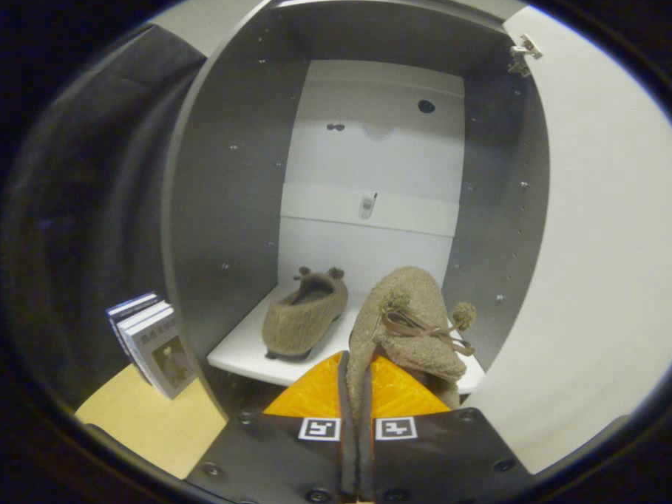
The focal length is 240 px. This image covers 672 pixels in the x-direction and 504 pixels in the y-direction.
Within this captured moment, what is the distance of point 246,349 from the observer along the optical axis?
26.0cm

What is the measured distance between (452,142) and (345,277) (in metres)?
0.387

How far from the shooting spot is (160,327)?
38.5cm

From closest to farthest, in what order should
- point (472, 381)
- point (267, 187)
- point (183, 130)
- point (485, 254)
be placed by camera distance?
point (183, 130)
point (472, 381)
point (485, 254)
point (267, 187)

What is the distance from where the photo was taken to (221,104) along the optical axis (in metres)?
0.200

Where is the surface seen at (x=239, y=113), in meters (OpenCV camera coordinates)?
(-0.127, -0.201, 0.242)

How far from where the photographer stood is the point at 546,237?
0.506ft

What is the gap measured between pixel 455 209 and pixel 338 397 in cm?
44.4

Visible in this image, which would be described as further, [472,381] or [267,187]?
[267,187]

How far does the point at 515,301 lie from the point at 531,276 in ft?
0.132

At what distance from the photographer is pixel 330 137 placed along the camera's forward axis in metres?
0.429

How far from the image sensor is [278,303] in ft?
0.868

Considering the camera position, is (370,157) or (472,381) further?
(370,157)

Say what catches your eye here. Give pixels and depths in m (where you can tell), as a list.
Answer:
- cabinet door [611,261]
- shoe cabinet [227,188]: 0.266 m
- white shelf [234,361]: 0.233 m

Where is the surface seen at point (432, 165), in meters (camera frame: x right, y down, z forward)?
(0.183, -0.196, 0.417)

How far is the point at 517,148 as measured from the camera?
21.9 centimetres

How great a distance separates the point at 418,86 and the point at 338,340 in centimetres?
58.4

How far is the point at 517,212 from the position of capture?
228 millimetres
